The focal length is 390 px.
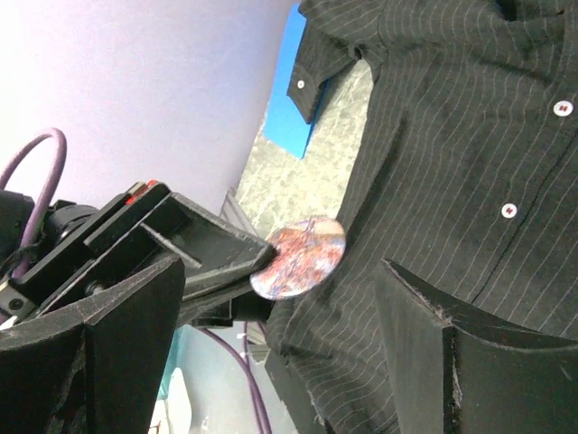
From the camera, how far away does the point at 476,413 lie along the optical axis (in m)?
0.066

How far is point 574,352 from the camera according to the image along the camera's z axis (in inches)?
1.67

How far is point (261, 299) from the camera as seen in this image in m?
0.556

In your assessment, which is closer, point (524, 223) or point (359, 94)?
point (524, 223)

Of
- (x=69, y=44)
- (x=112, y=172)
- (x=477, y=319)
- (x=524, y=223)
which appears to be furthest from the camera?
(x=112, y=172)

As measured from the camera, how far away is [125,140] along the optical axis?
0.681m

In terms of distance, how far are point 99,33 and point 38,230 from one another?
1.506ft

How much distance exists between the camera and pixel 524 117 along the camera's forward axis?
0.984 feet

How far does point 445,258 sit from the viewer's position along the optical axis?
1.137ft

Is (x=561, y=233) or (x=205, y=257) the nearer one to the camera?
(x=205, y=257)

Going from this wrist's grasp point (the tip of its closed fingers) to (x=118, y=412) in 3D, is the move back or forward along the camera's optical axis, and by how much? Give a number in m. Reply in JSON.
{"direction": "back", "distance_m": 0.055}

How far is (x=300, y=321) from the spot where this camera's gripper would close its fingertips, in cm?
33.3

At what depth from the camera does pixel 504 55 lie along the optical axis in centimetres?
30.3

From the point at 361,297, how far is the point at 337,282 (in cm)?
3.7

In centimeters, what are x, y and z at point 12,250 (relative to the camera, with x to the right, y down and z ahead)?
(-16.9, 2.1, 24.0)

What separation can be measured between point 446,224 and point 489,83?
0.407 feet

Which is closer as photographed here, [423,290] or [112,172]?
[423,290]

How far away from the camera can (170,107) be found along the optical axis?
2.238 feet

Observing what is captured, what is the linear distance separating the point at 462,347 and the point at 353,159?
0.427 m

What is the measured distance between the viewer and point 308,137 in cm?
58.1

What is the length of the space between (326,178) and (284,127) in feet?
0.511

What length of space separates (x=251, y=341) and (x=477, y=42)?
1.680 feet

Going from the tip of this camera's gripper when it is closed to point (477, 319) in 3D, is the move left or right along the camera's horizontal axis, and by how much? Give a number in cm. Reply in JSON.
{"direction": "right", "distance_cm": 4.4}

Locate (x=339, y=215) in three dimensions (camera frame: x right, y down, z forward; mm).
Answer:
(62, -2, 485)

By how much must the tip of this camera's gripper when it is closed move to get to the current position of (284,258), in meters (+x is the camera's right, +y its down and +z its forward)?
(0.002, -0.001, 0.016)

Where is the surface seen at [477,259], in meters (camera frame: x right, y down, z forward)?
(0.156, 0.035, 0.320)

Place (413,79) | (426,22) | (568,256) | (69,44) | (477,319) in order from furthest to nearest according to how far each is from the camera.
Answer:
1. (69,44)
2. (413,79)
3. (426,22)
4. (568,256)
5. (477,319)
